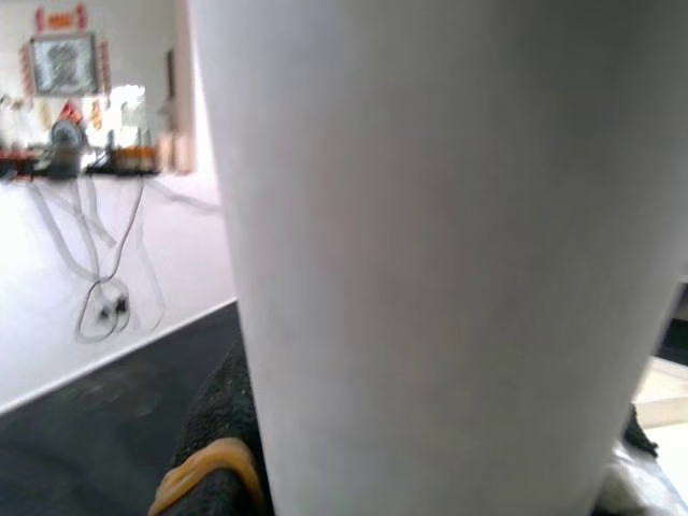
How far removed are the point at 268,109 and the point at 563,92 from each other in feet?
0.097

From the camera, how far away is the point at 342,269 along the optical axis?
1.93 inches

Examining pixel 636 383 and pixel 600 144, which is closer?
pixel 600 144

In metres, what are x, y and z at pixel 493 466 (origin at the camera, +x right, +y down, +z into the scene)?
(0.019, 0.028, 0.056)

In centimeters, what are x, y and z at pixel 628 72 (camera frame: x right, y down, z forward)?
(2.7, -1.7, 4.1)

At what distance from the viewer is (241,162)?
0.053m

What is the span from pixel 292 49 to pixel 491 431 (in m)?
0.050

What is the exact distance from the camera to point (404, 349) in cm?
5.0

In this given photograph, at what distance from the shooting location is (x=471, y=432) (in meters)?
0.053

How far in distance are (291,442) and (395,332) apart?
0.025 m

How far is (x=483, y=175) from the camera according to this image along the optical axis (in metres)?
0.043

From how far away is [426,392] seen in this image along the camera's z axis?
0.052m

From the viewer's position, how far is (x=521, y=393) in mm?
52

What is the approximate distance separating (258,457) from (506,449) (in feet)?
0.119

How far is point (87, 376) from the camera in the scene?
53.9 centimetres

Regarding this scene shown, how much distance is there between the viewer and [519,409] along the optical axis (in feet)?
0.173

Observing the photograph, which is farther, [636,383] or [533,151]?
[636,383]

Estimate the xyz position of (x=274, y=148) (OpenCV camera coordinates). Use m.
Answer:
(-0.008, -0.012, 0.048)
